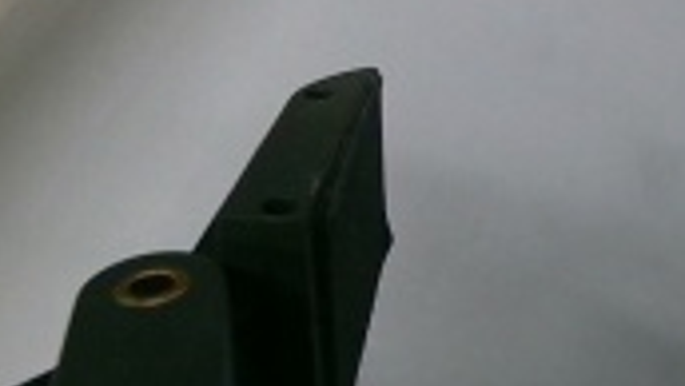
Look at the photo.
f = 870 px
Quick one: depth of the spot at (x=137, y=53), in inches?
6.7 inches
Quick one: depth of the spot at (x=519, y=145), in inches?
5.6 inches
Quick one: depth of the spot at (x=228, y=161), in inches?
6.0 inches
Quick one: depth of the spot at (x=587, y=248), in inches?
5.1 inches
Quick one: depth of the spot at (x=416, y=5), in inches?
6.4 inches
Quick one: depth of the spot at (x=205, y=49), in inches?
6.6 inches
